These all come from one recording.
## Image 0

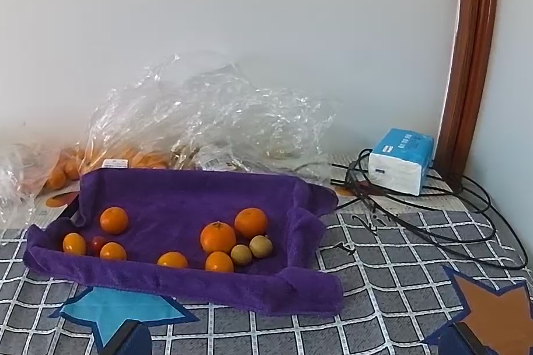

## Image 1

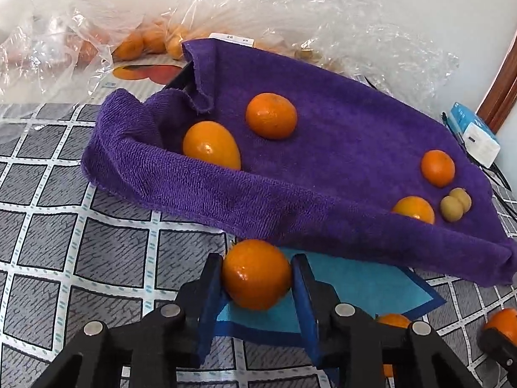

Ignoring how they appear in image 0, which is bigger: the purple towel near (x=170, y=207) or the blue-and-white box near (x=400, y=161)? The purple towel.
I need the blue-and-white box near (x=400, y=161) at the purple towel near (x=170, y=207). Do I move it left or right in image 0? Left.
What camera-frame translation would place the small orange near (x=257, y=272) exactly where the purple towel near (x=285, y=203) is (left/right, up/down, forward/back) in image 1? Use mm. Right by 14 mm, then up by 27 mm, then forward by 24 mm.
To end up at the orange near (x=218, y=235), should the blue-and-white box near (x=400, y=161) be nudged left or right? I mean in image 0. Left.
